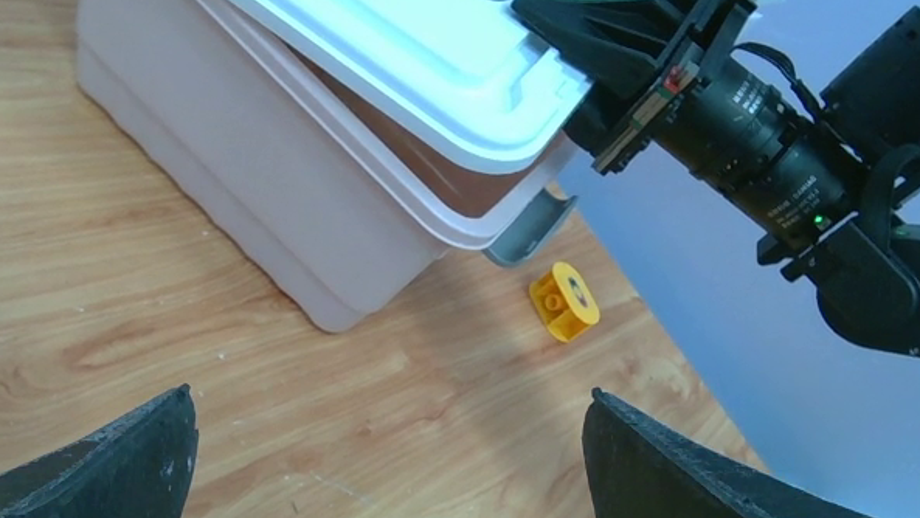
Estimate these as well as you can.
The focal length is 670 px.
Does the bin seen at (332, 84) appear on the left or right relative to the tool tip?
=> Left.
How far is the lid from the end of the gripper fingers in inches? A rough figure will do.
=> 9 inches.
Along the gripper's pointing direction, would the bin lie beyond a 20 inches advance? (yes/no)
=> No.
